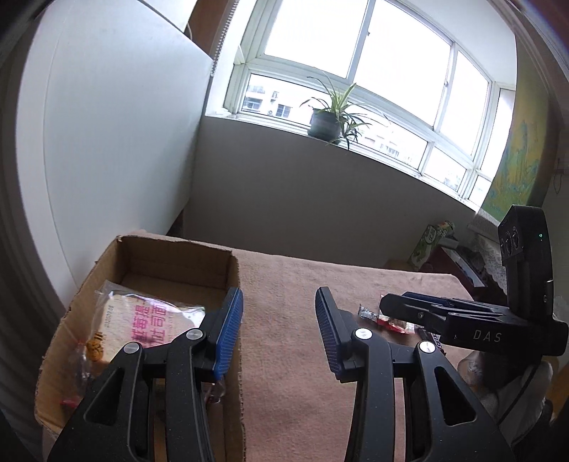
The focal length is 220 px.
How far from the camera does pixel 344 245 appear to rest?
95.6cm

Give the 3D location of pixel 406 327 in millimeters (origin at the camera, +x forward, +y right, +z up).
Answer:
(297, 209, -152)

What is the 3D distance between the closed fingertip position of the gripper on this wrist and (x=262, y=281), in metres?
0.201

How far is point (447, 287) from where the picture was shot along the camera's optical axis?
0.452 meters

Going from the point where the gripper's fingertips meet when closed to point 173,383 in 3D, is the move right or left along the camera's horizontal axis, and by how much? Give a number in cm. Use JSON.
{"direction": "left", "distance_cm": 3.3}

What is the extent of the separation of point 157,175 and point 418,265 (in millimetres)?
1177

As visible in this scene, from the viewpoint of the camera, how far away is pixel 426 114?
1.328 meters

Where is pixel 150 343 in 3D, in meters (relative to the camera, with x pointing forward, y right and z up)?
(0.134, -0.102, -0.084)

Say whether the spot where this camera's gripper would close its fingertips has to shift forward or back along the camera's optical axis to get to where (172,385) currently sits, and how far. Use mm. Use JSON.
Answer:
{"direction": "back", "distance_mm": 81}

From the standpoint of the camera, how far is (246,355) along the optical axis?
0.710ft

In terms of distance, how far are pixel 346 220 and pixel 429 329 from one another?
31.49 inches

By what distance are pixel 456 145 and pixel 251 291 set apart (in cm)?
222.7

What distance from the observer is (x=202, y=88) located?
527 millimetres

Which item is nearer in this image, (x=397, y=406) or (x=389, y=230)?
(x=397, y=406)

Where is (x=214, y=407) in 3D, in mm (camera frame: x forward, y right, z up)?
(150, -61, -159)

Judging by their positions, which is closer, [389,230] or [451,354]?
[451,354]

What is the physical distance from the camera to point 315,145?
716 millimetres

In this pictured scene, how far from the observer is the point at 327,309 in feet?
0.319

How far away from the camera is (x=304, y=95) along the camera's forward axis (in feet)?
4.106

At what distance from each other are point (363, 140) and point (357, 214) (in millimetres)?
923

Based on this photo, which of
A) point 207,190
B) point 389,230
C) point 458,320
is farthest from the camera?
point 389,230

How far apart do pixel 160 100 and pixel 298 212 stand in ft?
2.078

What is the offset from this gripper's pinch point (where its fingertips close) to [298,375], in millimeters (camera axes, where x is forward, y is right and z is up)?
(79, 21, -121)

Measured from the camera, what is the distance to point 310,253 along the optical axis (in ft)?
3.147

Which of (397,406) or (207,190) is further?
(207,190)

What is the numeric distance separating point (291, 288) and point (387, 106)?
1.612 metres

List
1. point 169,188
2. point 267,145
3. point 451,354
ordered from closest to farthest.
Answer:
point 451,354
point 169,188
point 267,145
